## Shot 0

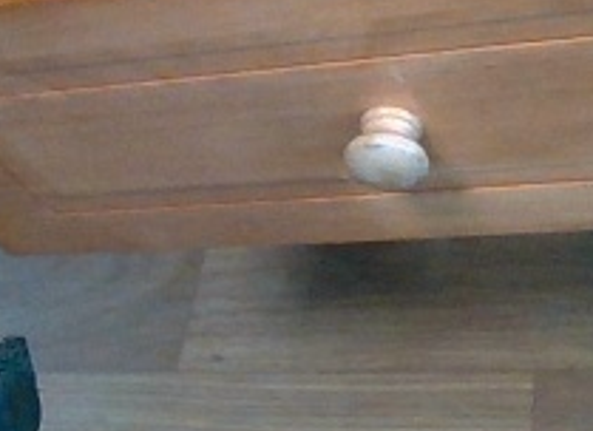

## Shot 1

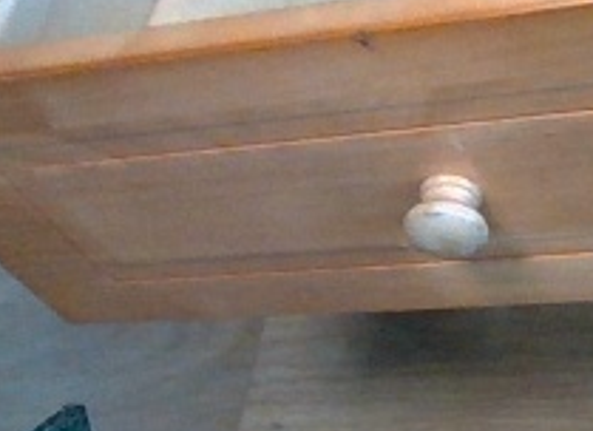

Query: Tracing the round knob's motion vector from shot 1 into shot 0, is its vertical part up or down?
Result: up
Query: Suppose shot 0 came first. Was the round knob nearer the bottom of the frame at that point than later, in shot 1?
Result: no
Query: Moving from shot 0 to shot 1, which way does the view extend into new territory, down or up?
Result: up
